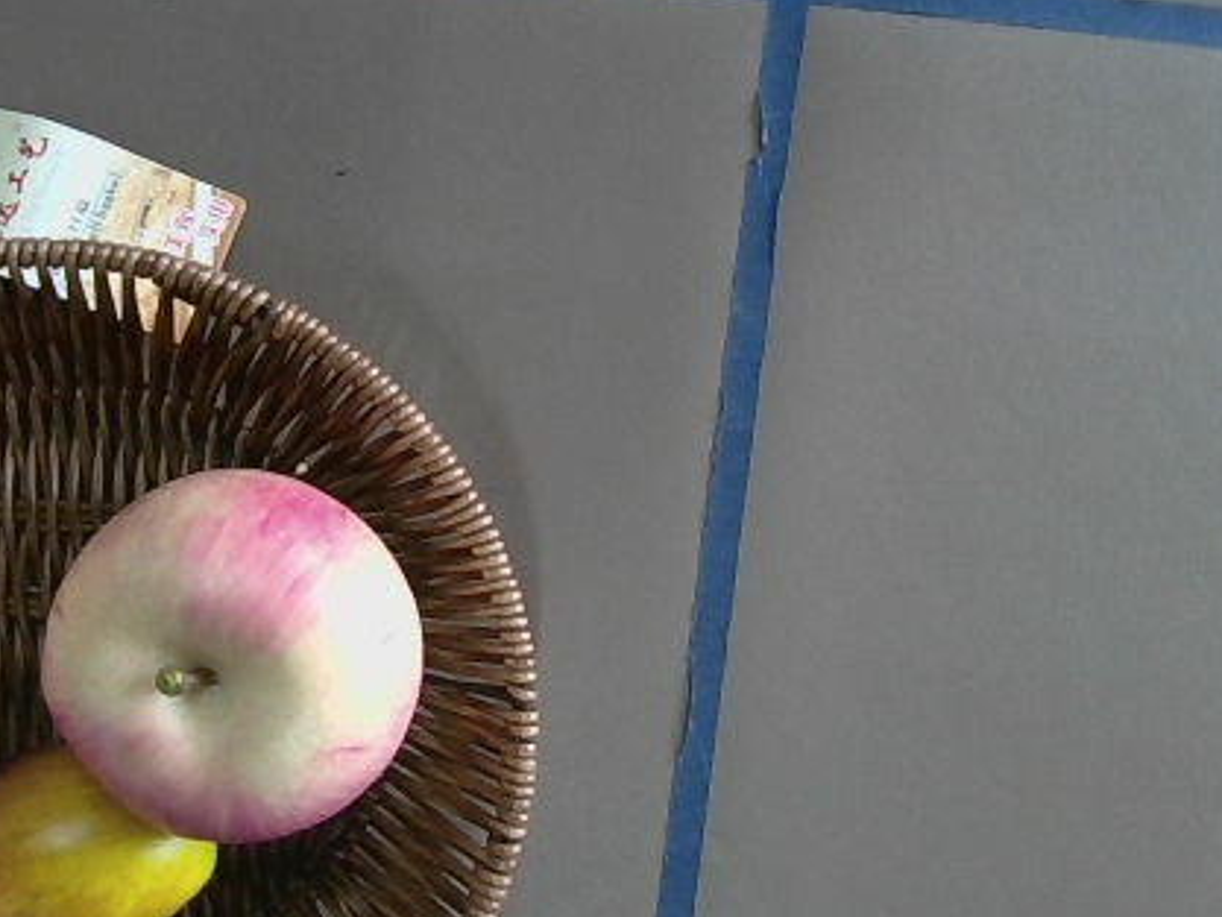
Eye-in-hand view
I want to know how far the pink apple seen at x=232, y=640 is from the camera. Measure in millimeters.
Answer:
276 mm
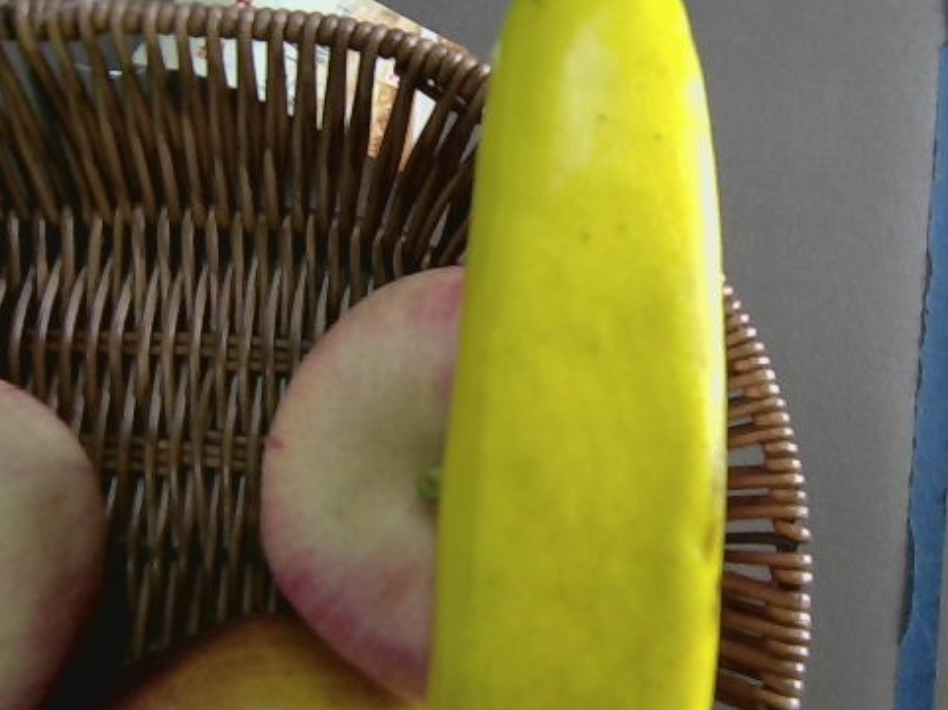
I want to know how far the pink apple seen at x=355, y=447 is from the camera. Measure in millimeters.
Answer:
146 mm
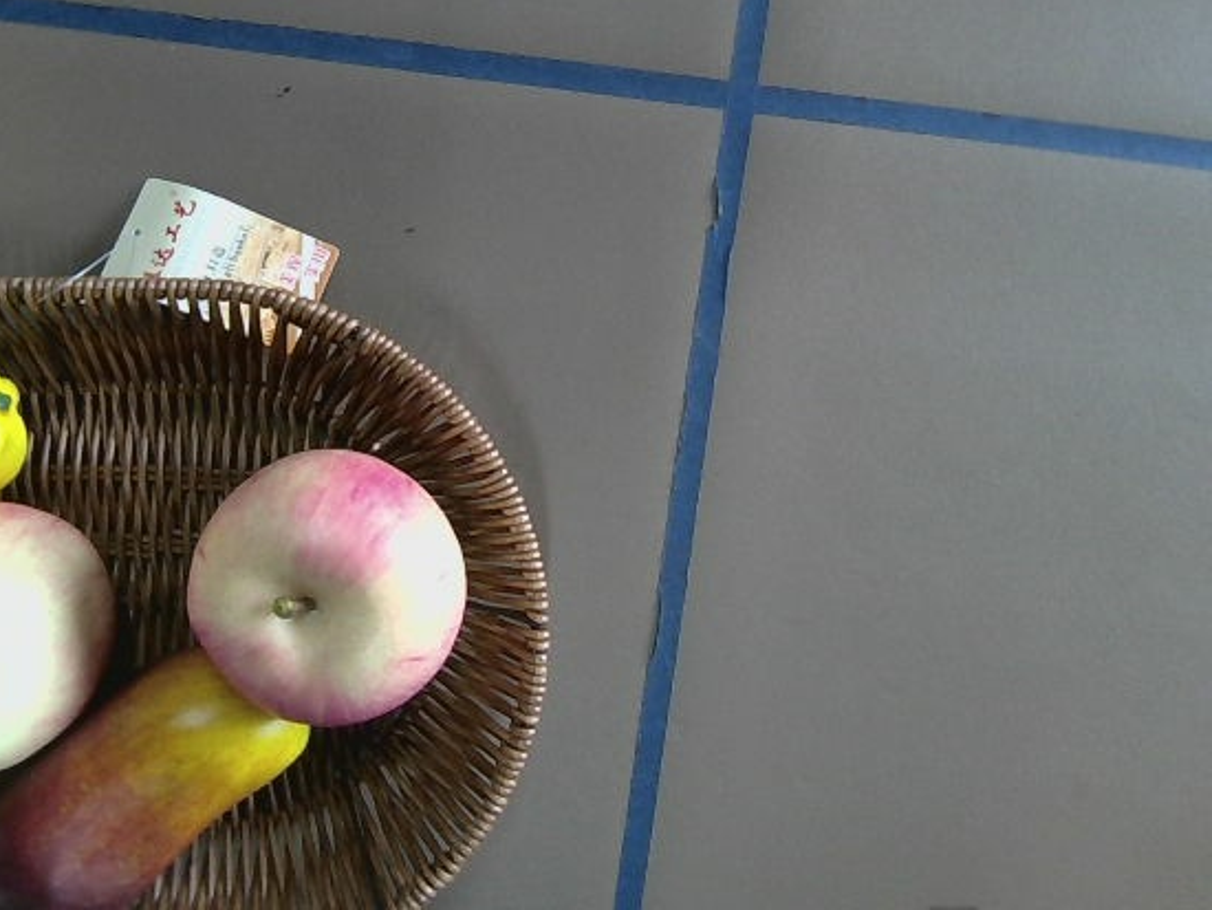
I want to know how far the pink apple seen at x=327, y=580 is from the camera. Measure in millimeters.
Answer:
283 mm
